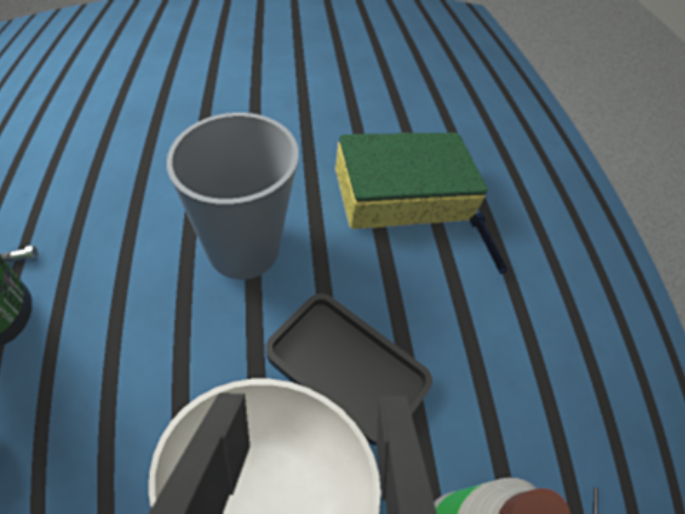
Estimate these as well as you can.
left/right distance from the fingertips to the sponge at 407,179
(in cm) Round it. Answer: 6 centimetres right
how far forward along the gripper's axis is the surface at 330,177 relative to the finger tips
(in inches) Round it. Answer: About 10 inches
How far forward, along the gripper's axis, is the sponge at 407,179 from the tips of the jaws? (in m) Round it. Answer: About 0.20 metres
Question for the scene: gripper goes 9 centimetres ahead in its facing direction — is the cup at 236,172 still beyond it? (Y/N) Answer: Y
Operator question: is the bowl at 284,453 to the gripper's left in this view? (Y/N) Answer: Y
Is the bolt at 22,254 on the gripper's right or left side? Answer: Left
